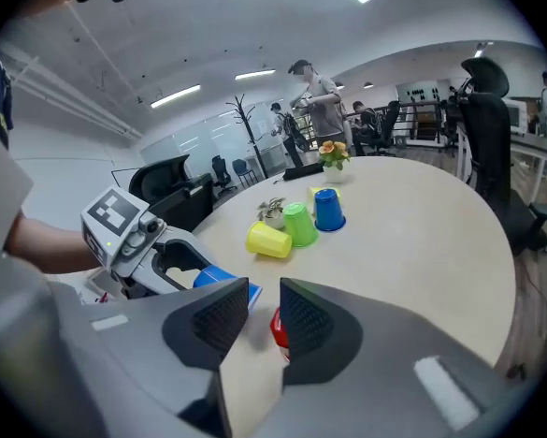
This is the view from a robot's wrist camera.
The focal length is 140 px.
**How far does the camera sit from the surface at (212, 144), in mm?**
Estimated at 3656 millimeters.

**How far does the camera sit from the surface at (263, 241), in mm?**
Estimated at 275 millimeters.

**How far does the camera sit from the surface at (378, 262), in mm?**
Estimated at 201 millimeters.

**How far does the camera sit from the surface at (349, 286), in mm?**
Estimated at 192 millimeters.

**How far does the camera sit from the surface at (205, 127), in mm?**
Estimated at 3422 millimeters.

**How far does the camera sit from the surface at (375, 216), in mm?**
Estimated at 284 millimeters.

